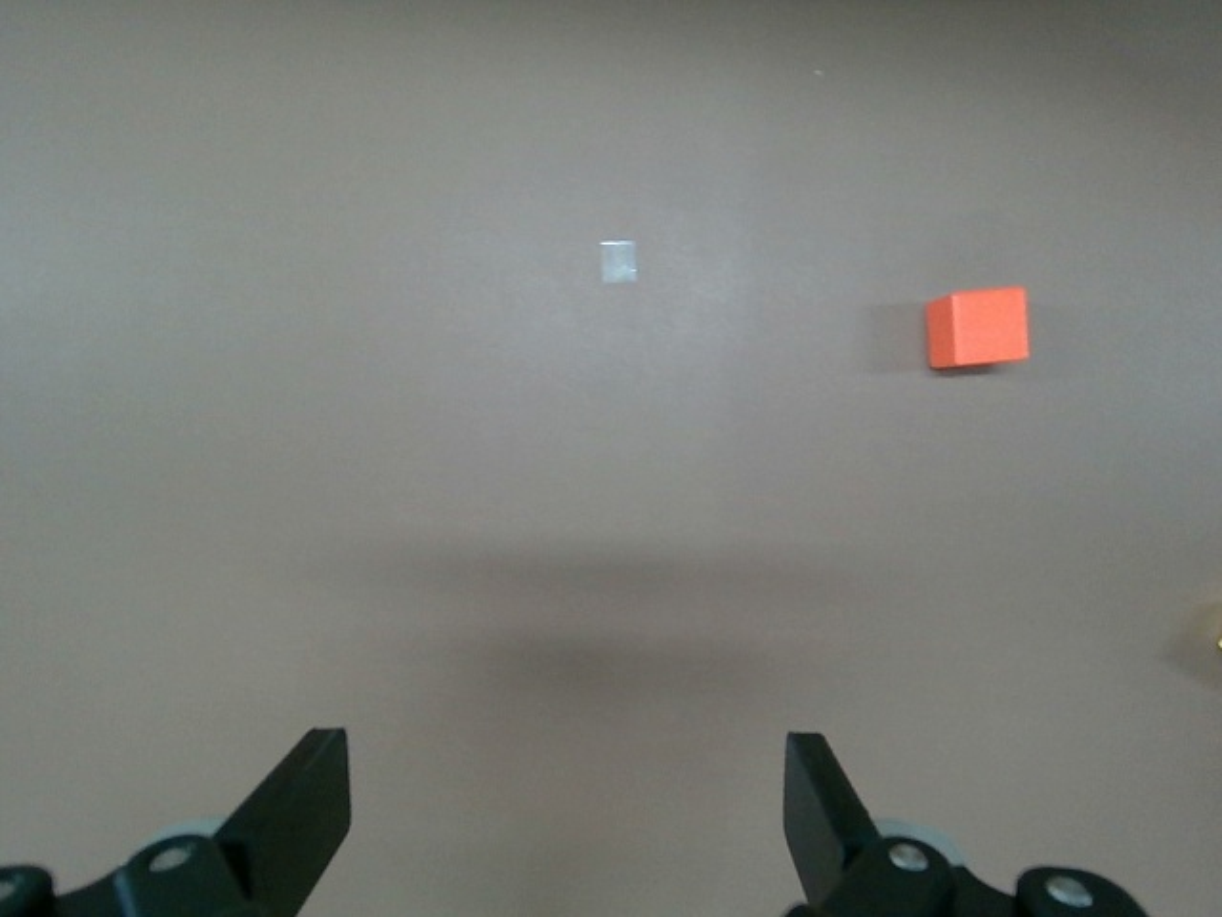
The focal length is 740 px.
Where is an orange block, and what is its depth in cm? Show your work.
Position in the image: (978, 325)
Endpoints: (974, 292), (980, 364)
Apparent size = √((980 - 974)² + (364 - 292)²) = 72 px
True size ≈ 4.9 cm
Depth = focal length · true size / apparent size = 740 · 4.9 / 72 = 50.4 cm
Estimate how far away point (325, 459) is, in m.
0.565
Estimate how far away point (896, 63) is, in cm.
53.0
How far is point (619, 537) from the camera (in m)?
0.564
